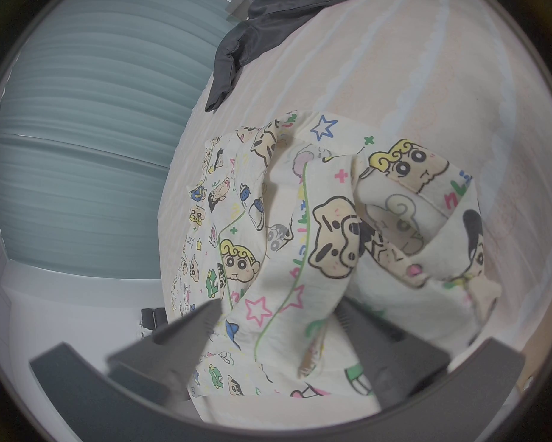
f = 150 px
camera to the surface at (x=373, y=293) distance pls
A) 117 millimeters
B) 74 millimeters
C) 187 millimeters
D) 46 millimeters
B) 74 millimeters
Tell me the distance from the viewpoint to the surface at (x=341, y=95).
A) 116 millimeters
B) 68 millimeters
A) 116 millimeters
Quick one: the surface at (x=362, y=267) or the surface at (x=259, y=170), which is farther out from the camera?
A) the surface at (x=259, y=170)
B) the surface at (x=362, y=267)
A) the surface at (x=259, y=170)
Depth reading at the surface at (x=228, y=354)?
A) 441 millimeters
B) 161 millimeters
C) 266 millimeters
B) 161 millimeters
distance from camera to the surface at (x=332, y=287)?
A) 28 millimeters
B) 40 millimeters
C) 82 millimeters
D) 58 millimeters
C) 82 millimeters
Let me know whether the surface at (x=250, y=139) is farther from the camera than 80 millimeters.
A) Yes
B) No
A) Yes
Kindly provide the distance between the surface at (x=250, y=139) and the surface at (x=373, y=293).
A) 788 millimeters
B) 173 millimeters
C) 1680 millimeters
D) 370 millimeters
B) 173 millimeters
